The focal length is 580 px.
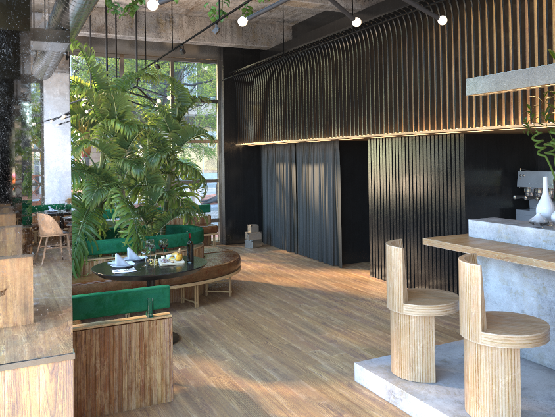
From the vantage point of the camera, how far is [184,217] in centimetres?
890

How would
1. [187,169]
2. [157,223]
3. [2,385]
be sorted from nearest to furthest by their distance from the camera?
[2,385] → [157,223] → [187,169]

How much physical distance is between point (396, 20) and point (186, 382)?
4.68 m

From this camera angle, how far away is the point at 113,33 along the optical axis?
33.5 feet

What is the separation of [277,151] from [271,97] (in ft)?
4.22

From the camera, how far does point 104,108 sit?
7611 mm

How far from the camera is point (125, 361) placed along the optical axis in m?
4.37

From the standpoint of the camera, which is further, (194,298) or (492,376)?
(194,298)

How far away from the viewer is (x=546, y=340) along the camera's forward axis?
354 cm

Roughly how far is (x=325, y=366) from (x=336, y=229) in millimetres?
4525

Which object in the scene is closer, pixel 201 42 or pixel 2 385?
pixel 2 385

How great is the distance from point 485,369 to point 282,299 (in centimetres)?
406

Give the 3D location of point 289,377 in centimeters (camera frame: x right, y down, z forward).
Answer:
(10, 136, 490)

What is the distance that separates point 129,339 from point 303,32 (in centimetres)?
825

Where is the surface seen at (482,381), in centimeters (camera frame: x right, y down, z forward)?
(126, 105, 363)

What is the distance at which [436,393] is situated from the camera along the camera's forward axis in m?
4.12

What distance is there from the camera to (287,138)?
9911 millimetres

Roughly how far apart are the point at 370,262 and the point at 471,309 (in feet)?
16.6

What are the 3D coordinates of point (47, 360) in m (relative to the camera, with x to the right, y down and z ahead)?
(-1.18, 0.77, 3.18)

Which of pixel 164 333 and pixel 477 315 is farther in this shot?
pixel 164 333

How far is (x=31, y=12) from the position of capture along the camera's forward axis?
300cm

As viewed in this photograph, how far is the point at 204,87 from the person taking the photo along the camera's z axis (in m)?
11.9

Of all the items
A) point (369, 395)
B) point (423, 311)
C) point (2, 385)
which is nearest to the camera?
point (2, 385)
